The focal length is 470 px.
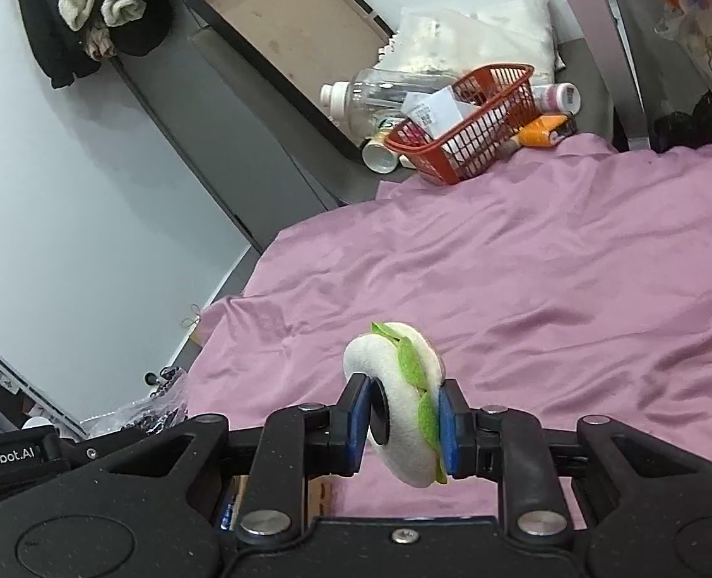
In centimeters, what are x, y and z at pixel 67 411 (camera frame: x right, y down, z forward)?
(-87.7, 37.1, 119.7)

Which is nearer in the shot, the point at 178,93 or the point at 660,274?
the point at 660,274

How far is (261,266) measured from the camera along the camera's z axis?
67.9 cm

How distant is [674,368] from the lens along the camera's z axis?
243 millimetres

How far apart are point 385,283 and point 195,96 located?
112.4 cm

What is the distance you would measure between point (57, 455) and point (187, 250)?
4.997 ft

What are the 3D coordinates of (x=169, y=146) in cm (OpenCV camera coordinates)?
(-65.9, -48.5, 150.2)

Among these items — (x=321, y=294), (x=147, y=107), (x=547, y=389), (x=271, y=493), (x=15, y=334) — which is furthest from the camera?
(x=147, y=107)

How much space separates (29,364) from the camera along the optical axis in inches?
44.14

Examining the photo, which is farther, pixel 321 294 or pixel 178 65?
pixel 178 65

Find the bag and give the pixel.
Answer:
(146, 413)

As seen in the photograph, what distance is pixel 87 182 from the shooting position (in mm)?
1275

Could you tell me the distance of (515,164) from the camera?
54.7cm

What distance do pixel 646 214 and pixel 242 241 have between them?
1.57 metres

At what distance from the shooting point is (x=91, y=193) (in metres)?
1.29

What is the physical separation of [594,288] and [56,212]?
1411 mm

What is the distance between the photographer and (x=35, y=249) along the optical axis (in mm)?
1147

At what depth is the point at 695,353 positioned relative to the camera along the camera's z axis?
0.786 ft
